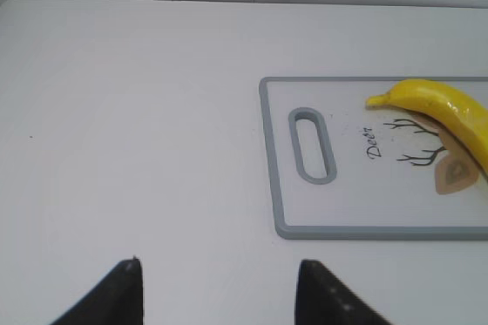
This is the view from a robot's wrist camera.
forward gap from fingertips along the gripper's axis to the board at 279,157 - 326 mm
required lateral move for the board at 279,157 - right
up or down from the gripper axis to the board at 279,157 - down
